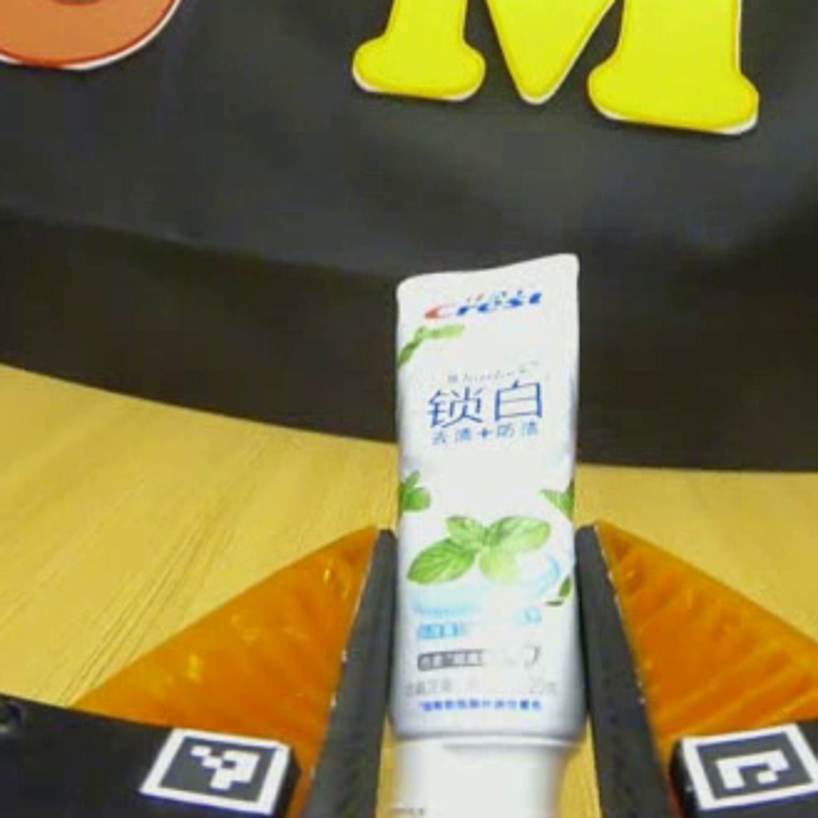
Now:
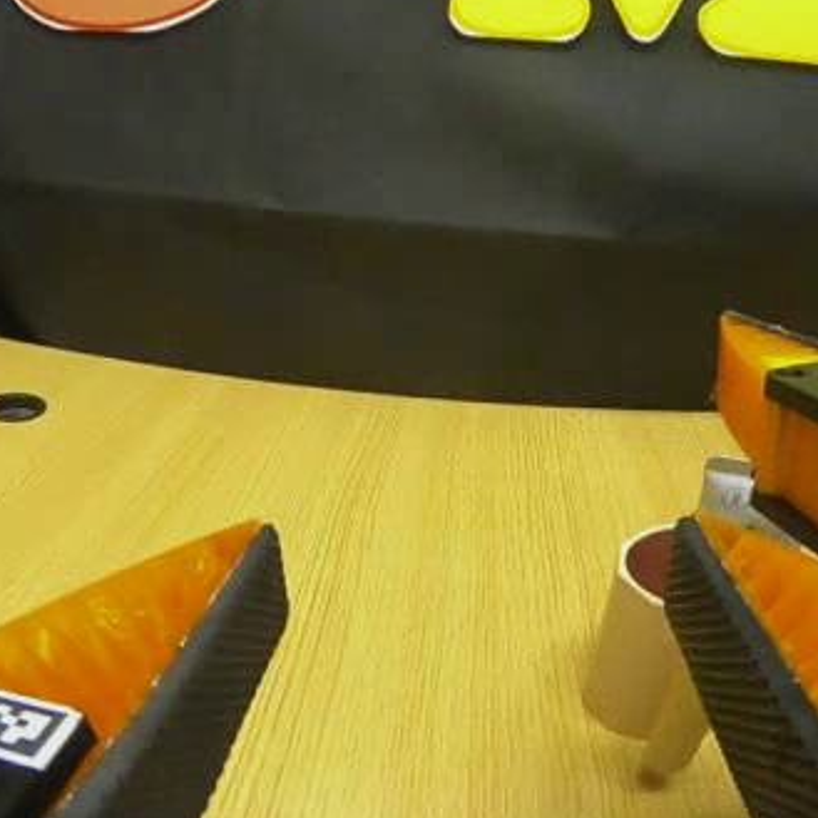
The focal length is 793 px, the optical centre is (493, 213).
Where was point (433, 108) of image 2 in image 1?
[332, 157]
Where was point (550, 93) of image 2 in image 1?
[442, 148]
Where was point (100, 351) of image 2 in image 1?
[16, 364]
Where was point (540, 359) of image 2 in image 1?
hidden
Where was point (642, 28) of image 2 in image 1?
[533, 90]
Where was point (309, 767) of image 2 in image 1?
hidden
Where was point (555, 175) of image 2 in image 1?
[439, 224]
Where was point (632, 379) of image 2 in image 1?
hidden
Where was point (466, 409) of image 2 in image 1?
[345, 442]
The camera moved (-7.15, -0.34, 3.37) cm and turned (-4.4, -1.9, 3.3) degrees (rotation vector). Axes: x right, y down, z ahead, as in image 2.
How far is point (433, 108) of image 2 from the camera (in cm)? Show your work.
In image 1: (332, 157)
Lens distortion: too large to triangulate
Estimated depth ~ 61.2 cm
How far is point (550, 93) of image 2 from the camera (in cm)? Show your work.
In image 1: (442, 148)
Lens distortion: too large to triangulate
Estimated depth ~ 60.7 cm
